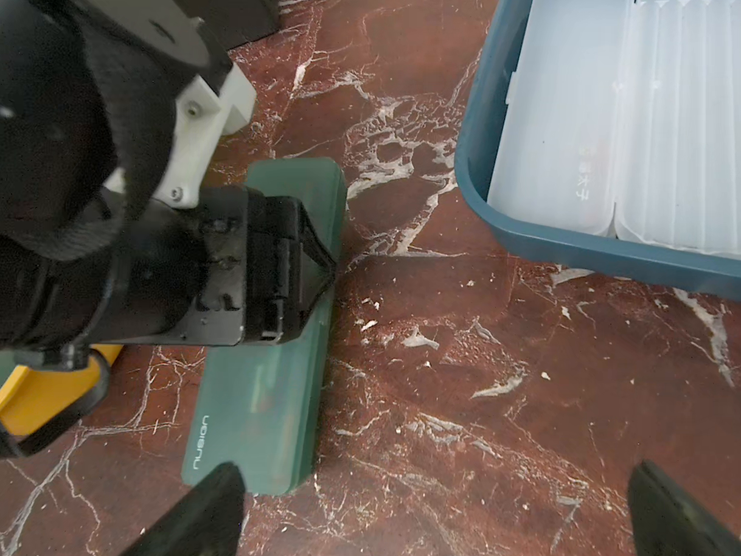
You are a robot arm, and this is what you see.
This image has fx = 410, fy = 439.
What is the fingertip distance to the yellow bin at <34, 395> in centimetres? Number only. 31.8
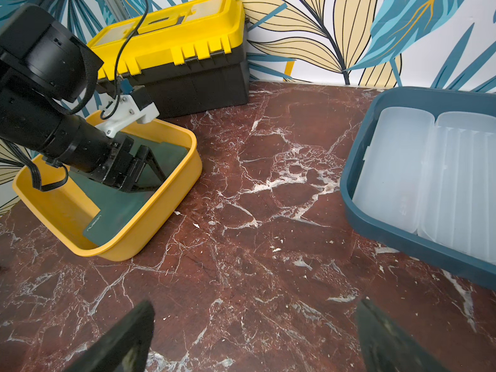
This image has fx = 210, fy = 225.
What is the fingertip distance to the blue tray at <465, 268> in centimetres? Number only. 23.7
